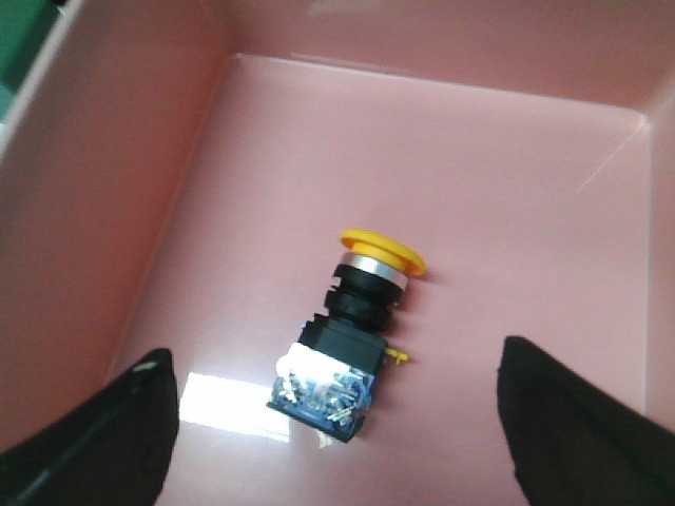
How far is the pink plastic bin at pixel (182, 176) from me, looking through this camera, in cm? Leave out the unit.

25.8

